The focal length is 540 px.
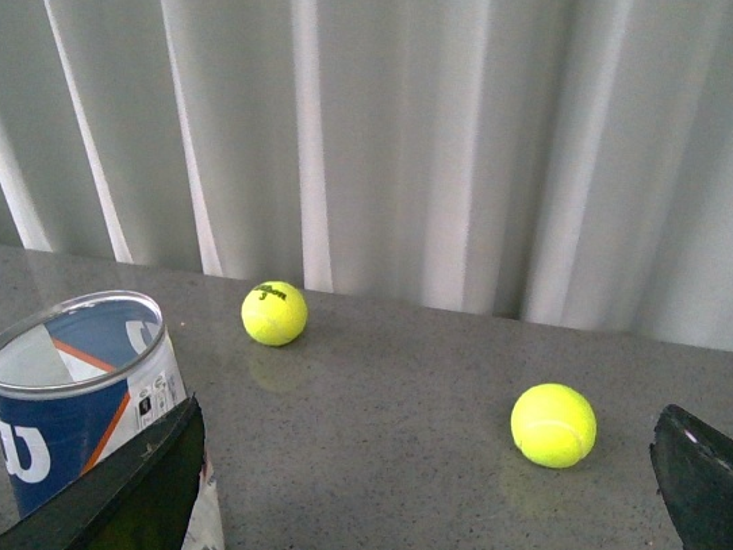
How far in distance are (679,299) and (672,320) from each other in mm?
30

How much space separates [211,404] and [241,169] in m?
0.29

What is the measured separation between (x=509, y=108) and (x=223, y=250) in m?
0.39

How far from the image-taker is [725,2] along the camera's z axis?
1.538ft

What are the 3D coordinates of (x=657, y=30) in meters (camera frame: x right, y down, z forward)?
(0.257, -0.216, 0.475)

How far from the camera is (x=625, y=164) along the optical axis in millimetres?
535

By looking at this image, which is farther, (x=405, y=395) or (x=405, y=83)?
(x=405, y=83)

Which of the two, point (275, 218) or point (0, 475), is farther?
point (275, 218)

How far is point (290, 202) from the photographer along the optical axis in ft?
2.23

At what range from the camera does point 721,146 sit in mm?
522

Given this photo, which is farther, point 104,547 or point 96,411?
point 96,411

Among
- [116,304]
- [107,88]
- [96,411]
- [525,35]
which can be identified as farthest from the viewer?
[107,88]

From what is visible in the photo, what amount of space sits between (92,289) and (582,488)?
0.61m

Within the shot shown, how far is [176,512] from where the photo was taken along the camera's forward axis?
0.09m

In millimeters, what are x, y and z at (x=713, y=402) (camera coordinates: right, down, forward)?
(346, 127, 522)

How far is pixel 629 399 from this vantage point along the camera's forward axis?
524mm

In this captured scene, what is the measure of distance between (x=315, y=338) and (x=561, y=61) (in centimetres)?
38.3

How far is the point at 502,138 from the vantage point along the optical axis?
1.814 ft

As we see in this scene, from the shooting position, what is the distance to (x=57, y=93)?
65.9 centimetres

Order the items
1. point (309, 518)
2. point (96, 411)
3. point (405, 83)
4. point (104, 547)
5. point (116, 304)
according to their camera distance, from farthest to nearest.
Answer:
point (405, 83) > point (309, 518) > point (116, 304) > point (96, 411) > point (104, 547)

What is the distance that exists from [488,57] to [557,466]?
37.2cm

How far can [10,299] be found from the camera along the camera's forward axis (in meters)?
0.67

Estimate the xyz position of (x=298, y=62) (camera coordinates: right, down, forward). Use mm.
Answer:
(-69, -215, 554)
